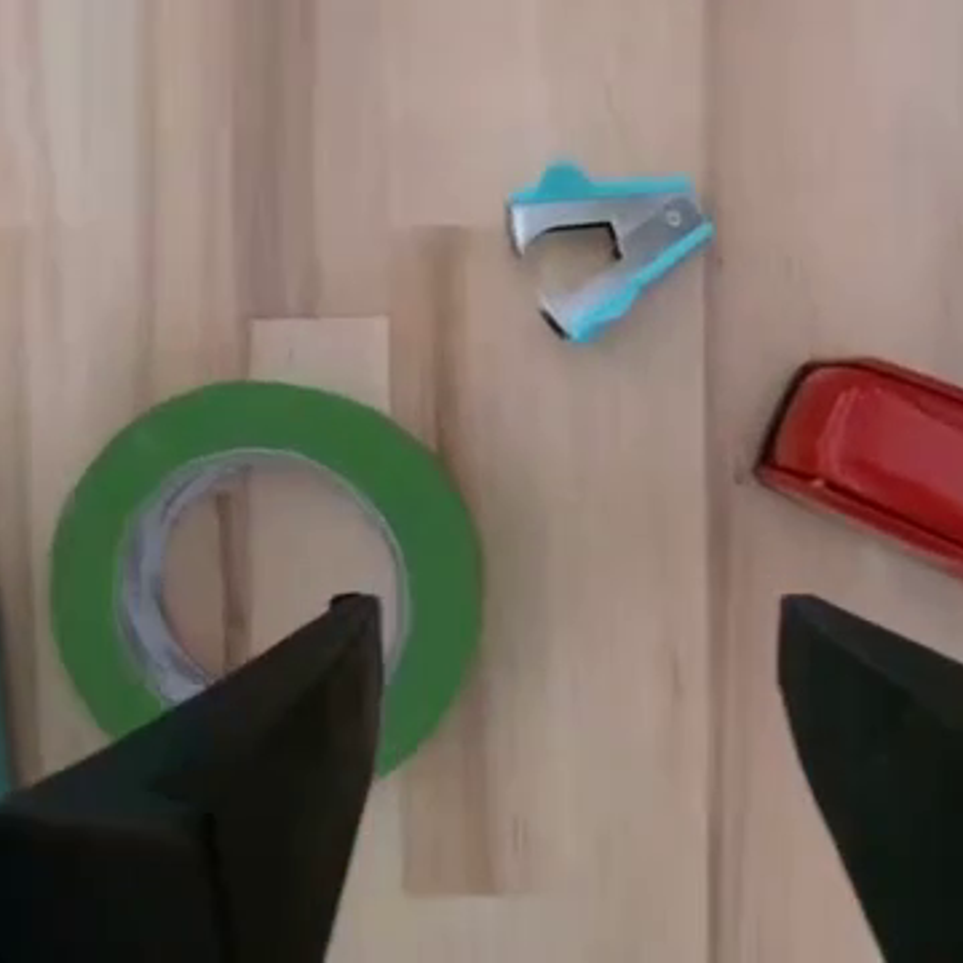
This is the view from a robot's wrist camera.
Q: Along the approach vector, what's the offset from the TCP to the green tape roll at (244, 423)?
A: roughly 13.1 cm
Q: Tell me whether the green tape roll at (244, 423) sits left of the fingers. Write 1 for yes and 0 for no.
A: 1
